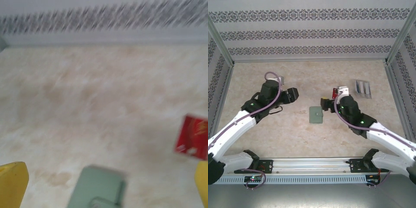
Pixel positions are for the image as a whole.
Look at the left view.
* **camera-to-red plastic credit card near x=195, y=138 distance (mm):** 305
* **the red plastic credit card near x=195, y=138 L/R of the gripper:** right
